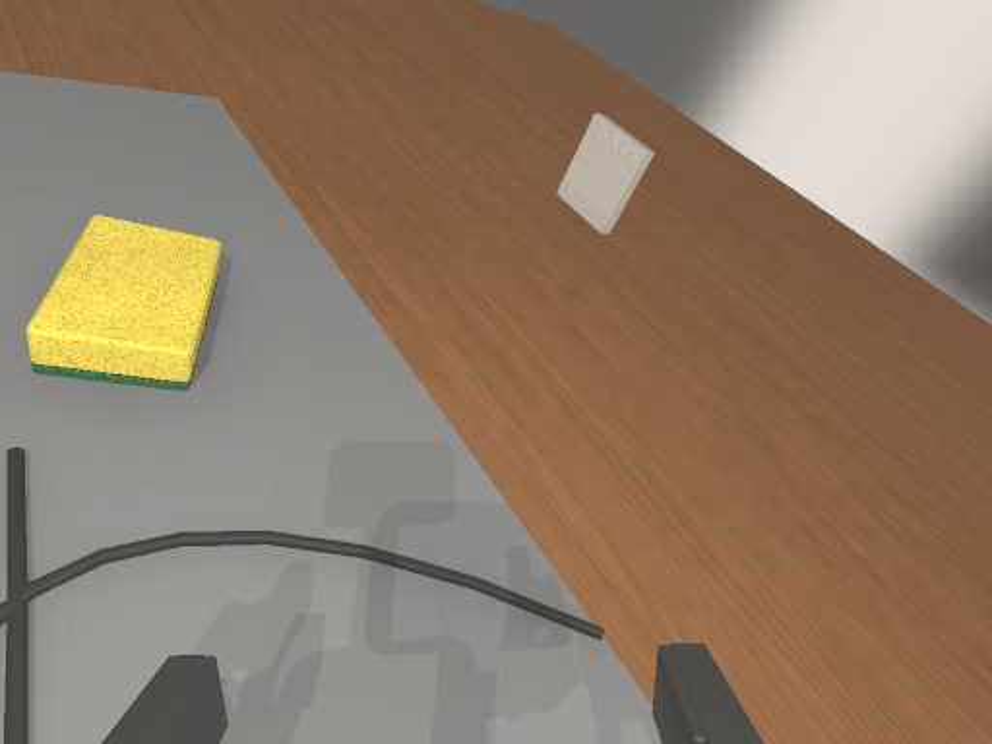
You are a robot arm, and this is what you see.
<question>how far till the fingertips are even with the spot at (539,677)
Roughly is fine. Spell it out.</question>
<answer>Twelve centimetres</answer>
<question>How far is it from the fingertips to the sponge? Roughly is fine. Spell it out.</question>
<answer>Twenty-seven centimetres</answer>
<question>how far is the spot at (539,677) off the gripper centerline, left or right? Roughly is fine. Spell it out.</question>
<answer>Three centimetres to the right</answer>
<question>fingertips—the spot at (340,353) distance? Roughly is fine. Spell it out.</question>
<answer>Twenty-nine centimetres</answer>
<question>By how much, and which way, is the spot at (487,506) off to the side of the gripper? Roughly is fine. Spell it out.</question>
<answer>One centimetre to the right</answer>
